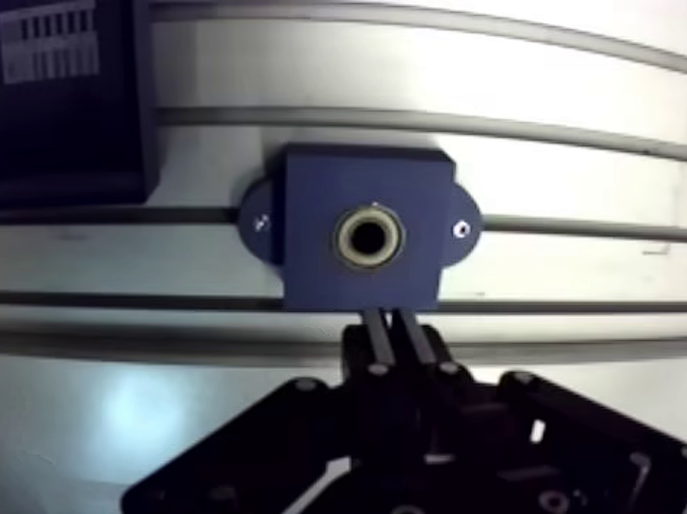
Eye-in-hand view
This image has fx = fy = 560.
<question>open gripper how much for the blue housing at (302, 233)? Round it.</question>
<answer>It measures about 8 centimetres.</answer>
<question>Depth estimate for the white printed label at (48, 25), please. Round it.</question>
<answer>22 centimetres.</answer>
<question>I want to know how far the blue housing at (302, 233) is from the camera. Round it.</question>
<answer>Maybe 25 centimetres.</answer>
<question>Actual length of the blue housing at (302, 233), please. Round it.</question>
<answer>Best guess, 12 centimetres.</answer>
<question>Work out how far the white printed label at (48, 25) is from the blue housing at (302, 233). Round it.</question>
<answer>Straight line: 15 centimetres.</answer>
